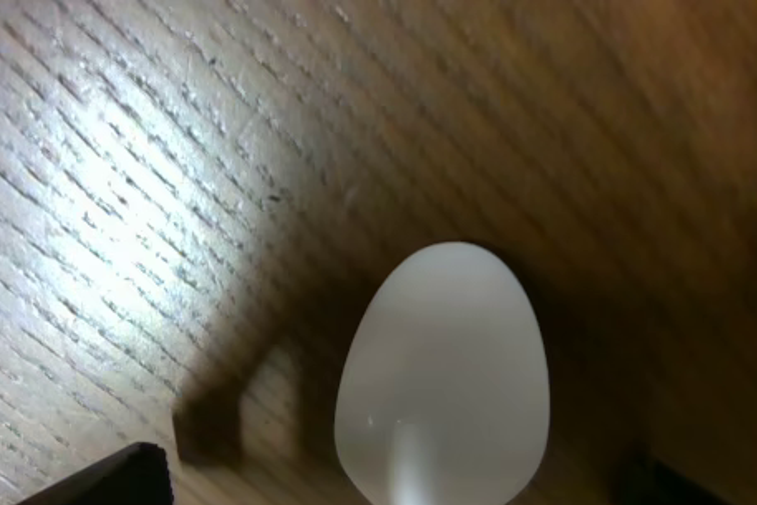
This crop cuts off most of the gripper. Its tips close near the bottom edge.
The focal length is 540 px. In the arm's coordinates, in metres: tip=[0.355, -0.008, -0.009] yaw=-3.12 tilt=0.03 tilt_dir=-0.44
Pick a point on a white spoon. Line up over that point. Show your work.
White spoon: pixel (434, 406)
Where the gripper would land: (388, 493)
Gap right in the picture: about 0.007 m
Gap up in the picture: about 0.023 m
Picture right, in the arm's axes = (cos(yaw), sin(yaw)) = (cos(-3.12), sin(-3.12)) = (-1.000, -0.022)
Picture up, in the arm's axes = (-sin(yaw), cos(yaw)) = (0.022, -1.000)
Move = gap right * picture right + gap up * picture up = 0.007 * (-1.000, -0.022) + 0.023 * (0.022, -1.000) = (-0.006, -0.023) m
Goal = tip + move = (0.355, -0.008) + (-0.006, -0.023) = (0.349, -0.031) m
Length of the move = sqrt((-0.006)^2 + (-0.023)^2) = 0.024 m
Lined up already (within 0.02 m)? 0.024 >= 0.02, so no
